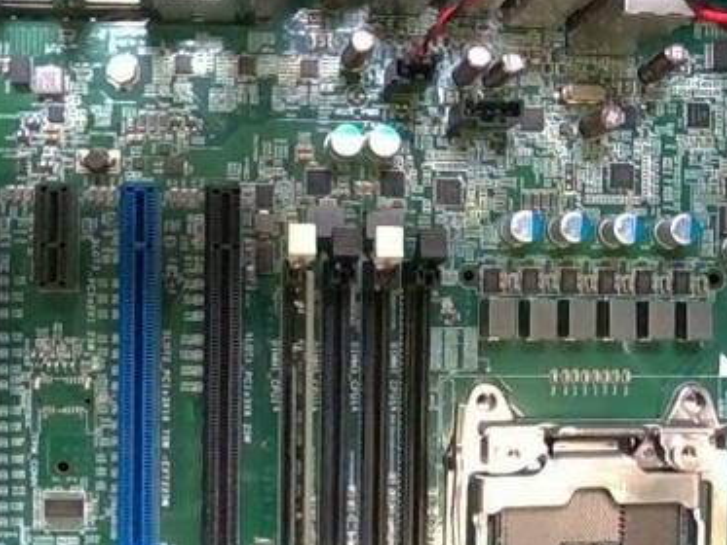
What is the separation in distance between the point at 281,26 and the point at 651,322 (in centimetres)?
12.1

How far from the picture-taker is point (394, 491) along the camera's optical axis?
19.6 cm

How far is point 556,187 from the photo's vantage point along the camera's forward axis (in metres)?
0.209

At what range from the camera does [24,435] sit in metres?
0.181

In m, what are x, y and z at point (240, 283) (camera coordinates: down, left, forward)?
(0.003, 0.031, 0.192)

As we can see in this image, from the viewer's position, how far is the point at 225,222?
0.183m

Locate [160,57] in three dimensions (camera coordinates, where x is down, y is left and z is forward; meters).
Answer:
(-0.054, 0.051, 0.192)

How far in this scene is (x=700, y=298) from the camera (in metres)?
0.215

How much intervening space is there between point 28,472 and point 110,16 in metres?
0.116

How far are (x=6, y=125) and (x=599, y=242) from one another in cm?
15.5

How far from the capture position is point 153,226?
181 millimetres

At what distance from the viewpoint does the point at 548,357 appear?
0.206 meters

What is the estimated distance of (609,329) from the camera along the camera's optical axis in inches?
8.00

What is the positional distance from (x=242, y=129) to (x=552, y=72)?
0.270 ft

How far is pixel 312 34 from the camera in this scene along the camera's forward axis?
0.199 meters

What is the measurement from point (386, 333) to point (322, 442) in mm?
32

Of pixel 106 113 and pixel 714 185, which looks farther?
pixel 714 185

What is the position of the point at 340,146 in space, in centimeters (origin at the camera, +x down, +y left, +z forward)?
(-3.1, 0.6, 19.1)

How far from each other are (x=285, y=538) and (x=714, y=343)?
0.124m

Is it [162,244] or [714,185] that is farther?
[714,185]
